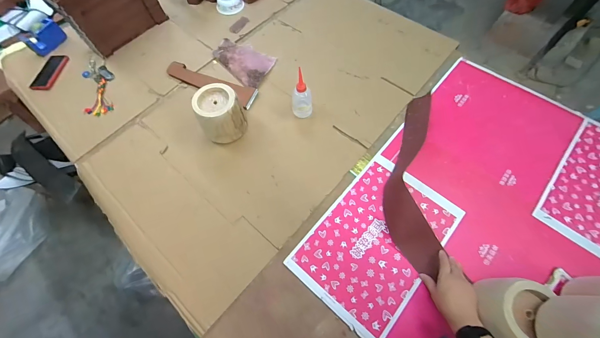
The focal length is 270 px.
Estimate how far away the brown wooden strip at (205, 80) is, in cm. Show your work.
Opposite edges: (166, 70), (254, 100)
Physical span across the line of sight ≈ 32.3 cm
Apparent span = √((254 - 166)² + (100 - 70)²) = 93 px
Depth = focal length × physical span / apparent span = 270 × 32.3 / 93 = 93.8 cm
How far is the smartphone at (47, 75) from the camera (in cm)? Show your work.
Opposite edges: (62, 55), (37, 90)
Physical span across the line of sight ≈ 16.3 cm
Apparent span = √((62 - 37)² + (90 - 55)²) = 43 px
Depth = focal length × physical span / apparent span = 270 × 16.3 / 43 = 102.3 cm
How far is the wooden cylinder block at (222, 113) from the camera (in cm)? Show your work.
Opposite edges: (206, 85), (234, 142)
Physical span across the line of sight ≈ 19.0 cm
Apparent span = √((234 - 206)² + (142 - 85)²) = 64 px
Depth = focal length × physical span / apparent span = 270 × 19.0 / 64 = 80.2 cm
